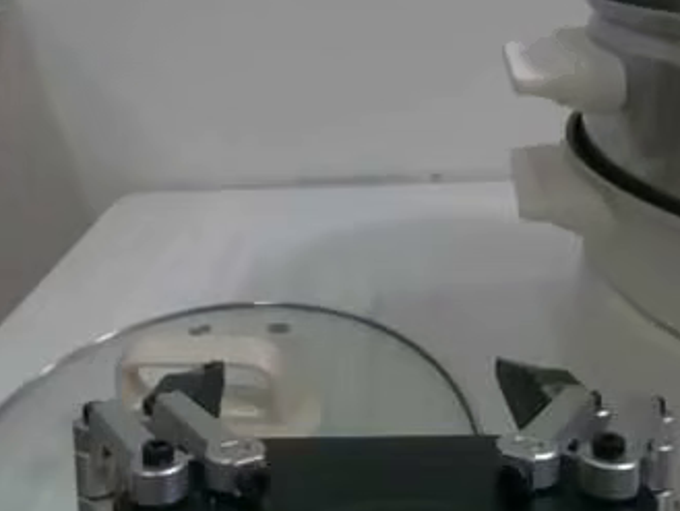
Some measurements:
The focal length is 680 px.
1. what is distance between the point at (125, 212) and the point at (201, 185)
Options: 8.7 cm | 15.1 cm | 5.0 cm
8.7 cm
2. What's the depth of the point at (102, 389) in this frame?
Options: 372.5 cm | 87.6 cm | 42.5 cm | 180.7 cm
42.5 cm
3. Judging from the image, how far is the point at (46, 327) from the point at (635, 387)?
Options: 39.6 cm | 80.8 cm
39.6 cm
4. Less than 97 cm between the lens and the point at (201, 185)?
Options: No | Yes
Yes
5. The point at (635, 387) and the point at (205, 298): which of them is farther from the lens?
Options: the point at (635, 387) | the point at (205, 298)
the point at (205, 298)
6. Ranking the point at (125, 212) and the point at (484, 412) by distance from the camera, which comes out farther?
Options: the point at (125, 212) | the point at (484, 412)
the point at (125, 212)
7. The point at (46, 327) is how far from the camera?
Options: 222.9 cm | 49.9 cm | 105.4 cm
49.9 cm
